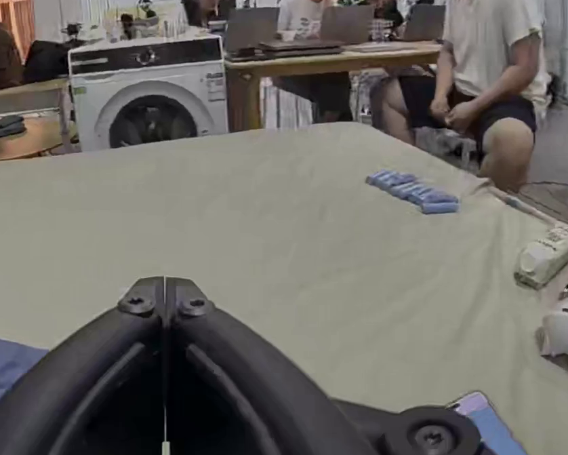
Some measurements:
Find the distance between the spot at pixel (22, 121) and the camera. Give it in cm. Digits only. 177
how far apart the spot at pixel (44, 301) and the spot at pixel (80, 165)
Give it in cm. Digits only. 56
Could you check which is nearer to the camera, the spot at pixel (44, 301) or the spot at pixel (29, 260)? spot at pixel (44, 301)
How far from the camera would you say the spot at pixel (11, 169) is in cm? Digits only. 82
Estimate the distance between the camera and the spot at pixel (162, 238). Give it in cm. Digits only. 58
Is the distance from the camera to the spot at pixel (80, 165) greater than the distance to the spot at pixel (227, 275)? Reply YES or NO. YES
